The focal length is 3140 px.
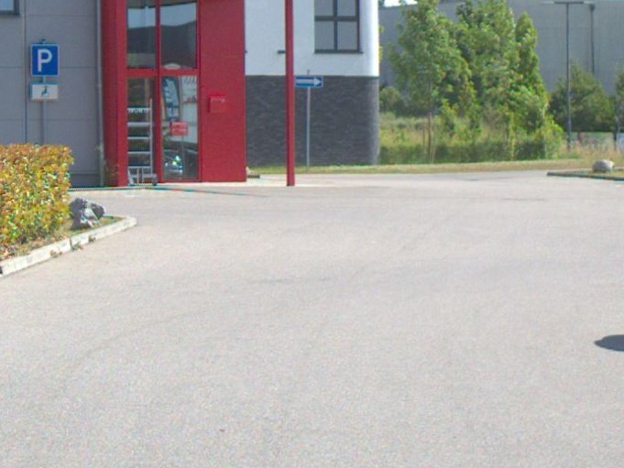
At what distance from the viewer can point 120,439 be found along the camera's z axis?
14.7 m

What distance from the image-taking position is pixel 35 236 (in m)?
31.6

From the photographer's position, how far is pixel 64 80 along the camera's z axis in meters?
60.7

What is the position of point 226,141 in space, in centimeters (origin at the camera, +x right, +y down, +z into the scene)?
(-182, -196, 6690)

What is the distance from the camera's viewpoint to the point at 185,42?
2613 inches

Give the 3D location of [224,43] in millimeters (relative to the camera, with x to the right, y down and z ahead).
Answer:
(-1853, -4037, 66861)

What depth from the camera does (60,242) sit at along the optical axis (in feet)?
109

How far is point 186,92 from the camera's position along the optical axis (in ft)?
218

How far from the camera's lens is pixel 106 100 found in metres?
61.1

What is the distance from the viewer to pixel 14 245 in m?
30.3

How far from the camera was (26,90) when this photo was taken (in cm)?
6033

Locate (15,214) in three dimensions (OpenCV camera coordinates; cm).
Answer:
(-280, -18, 2962)
